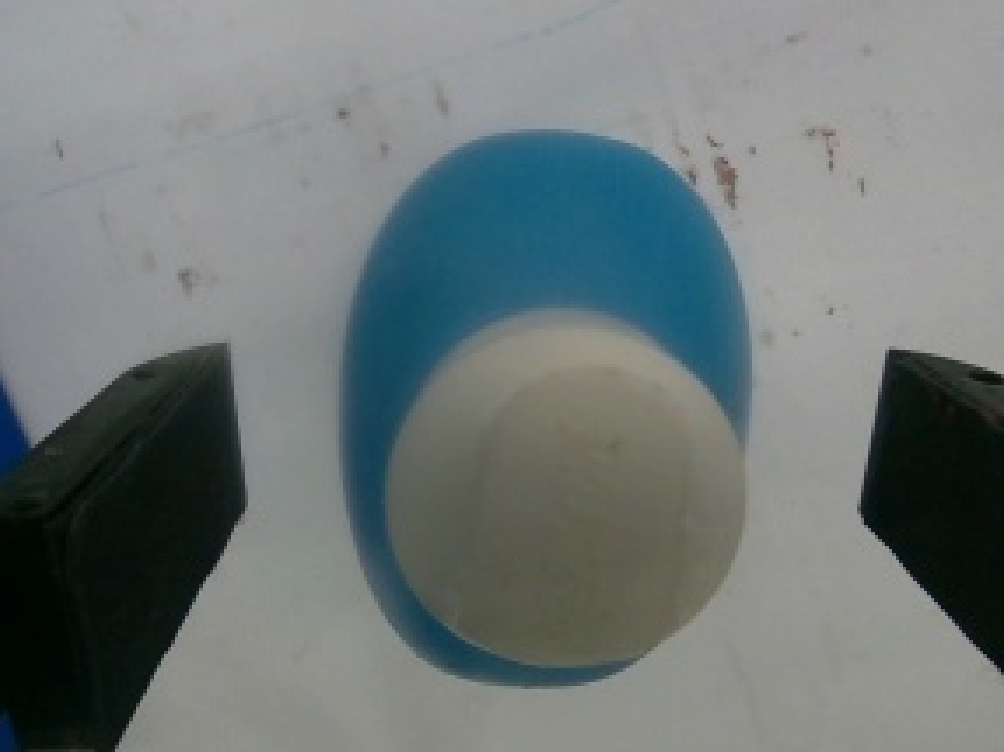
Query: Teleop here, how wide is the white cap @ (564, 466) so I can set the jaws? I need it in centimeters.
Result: About 3.1 centimeters across.
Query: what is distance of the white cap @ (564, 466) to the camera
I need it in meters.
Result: Around 0.062 meters.
